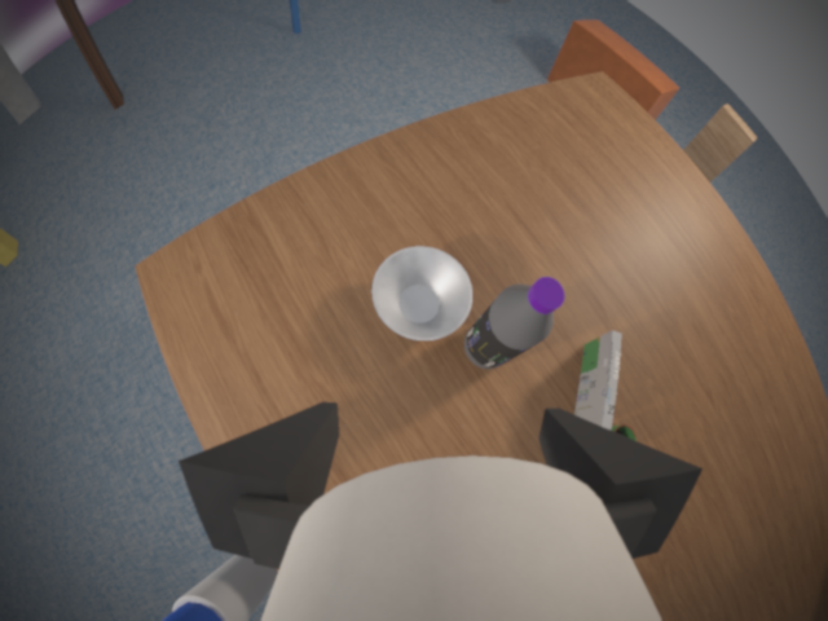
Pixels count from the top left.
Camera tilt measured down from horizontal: 70°
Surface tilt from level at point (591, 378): 90°
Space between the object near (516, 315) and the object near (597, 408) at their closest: 11 centimetres
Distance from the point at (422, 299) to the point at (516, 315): 18 centimetres
